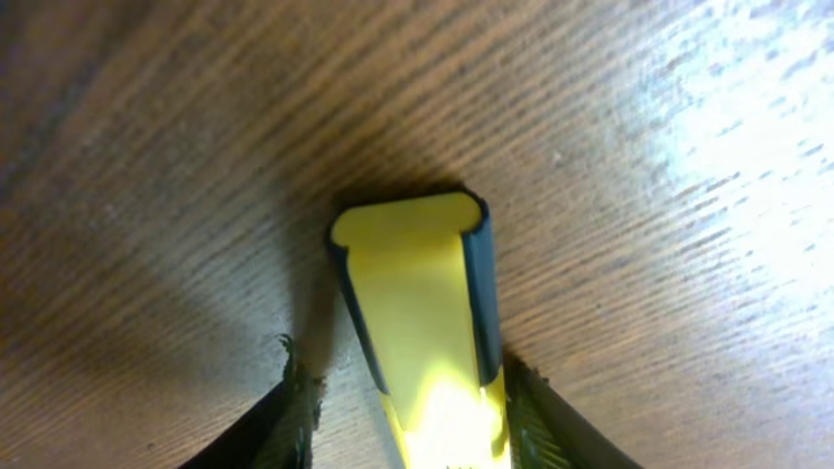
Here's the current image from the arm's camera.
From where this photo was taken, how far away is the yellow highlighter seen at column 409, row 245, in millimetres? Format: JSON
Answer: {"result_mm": 59}
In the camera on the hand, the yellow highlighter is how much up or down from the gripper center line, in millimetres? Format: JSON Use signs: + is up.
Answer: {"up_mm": 45}
